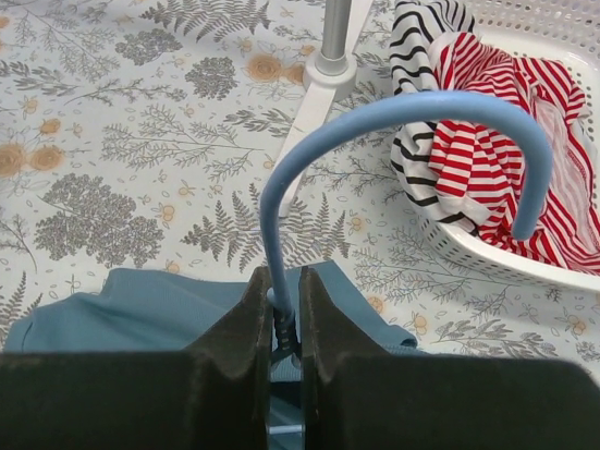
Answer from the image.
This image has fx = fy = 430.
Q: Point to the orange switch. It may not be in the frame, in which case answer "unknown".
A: unknown
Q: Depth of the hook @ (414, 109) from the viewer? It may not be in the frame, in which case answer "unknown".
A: approximately 7.5cm
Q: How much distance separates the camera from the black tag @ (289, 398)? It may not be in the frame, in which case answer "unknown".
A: unknown
